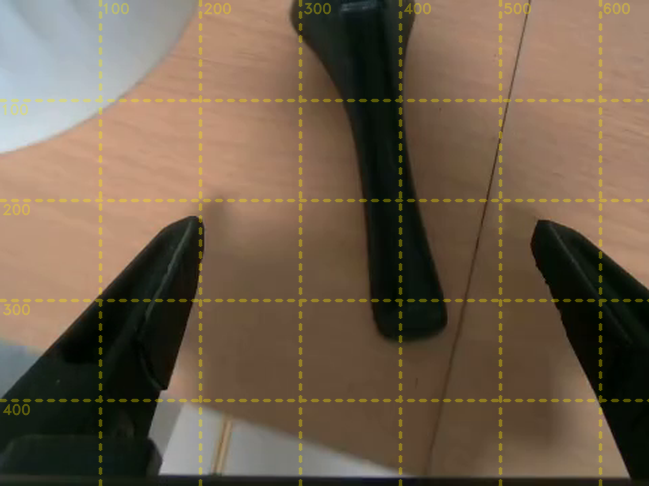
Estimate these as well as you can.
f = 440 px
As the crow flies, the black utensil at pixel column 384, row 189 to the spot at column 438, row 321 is 0.041 m.
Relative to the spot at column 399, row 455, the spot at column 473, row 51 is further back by 0.041 m.
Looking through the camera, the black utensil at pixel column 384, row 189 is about 0.129 m away.
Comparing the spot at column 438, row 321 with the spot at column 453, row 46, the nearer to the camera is the spot at column 438, row 321.
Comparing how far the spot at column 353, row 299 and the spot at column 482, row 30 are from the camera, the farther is the spot at column 482, row 30.
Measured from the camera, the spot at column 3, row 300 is 0.139 m away.
